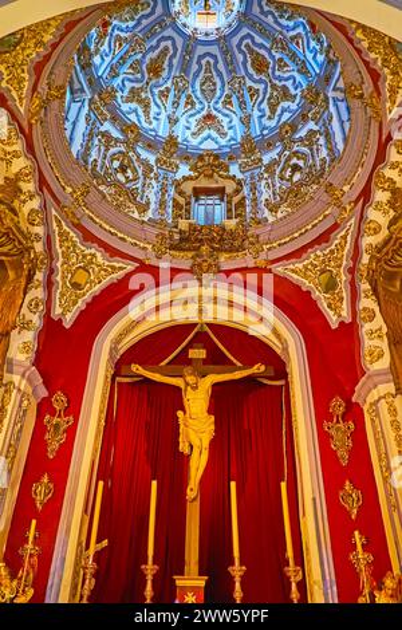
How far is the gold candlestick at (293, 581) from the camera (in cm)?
520.7
